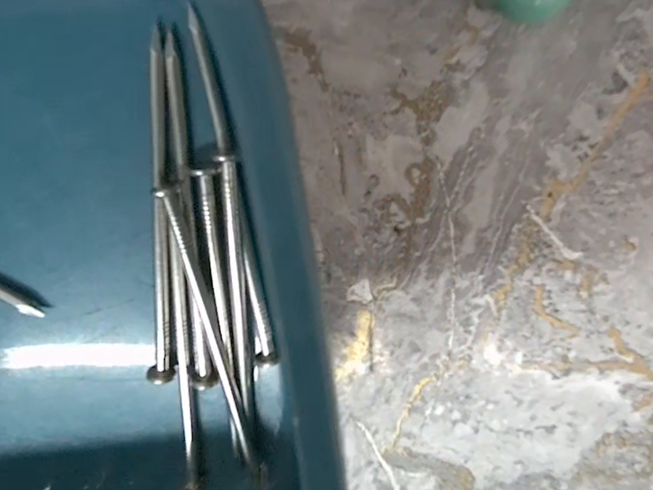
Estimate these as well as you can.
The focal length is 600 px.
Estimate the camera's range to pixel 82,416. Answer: approx. 14.9 centimetres
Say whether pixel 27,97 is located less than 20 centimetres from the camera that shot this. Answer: yep
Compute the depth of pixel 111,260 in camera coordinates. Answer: approx. 13.8 centimetres
